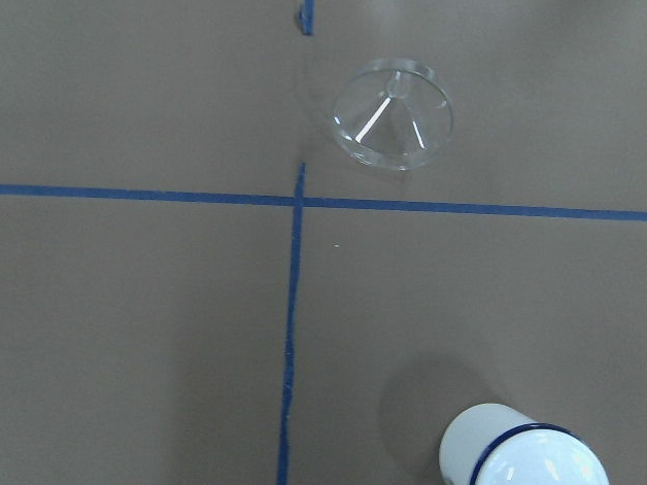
What's the z-distance of the spot at pixel [522, 184] from the camera? Answer in meters. -> 0.489 m
If I drew a straight line from the spot at pixel [242, 46] to the spot at pixel [26, 330], how long would it be? Answer in meters. -> 0.345 m
Where along the depth axis is the spot at pixel [26, 330], counting from the camera? Answer in meters. -> 0.447 m
I want to know how far the spot at pixel [641, 108] is from the camera. Answer in meters. -> 0.506 m
